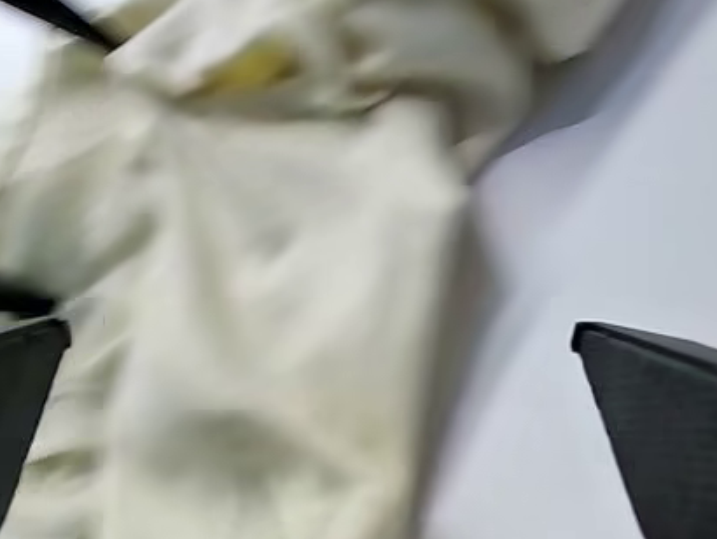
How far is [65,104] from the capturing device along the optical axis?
22.3 cm

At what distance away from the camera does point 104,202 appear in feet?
0.65

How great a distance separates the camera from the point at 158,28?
0.613 feet

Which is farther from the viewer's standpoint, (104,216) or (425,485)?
(104,216)

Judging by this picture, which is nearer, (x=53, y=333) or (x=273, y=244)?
(x=53, y=333)

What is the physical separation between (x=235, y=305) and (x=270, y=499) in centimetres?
5.4

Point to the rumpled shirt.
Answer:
(292,252)

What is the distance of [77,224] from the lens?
19.8cm

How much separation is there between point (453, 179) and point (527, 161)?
0.066 ft

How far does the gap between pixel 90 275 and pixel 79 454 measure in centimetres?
6.6

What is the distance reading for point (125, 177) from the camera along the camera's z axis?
198mm

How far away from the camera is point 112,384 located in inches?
6.31

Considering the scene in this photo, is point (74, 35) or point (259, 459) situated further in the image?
point (74, 35)

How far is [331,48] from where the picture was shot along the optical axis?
0.16 m

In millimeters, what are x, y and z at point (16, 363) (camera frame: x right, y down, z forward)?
(-53, 15, 79)

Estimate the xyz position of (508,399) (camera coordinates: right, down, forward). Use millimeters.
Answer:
(34, 30, 122)

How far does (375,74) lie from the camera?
0.522 ft

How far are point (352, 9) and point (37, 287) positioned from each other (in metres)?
0.15
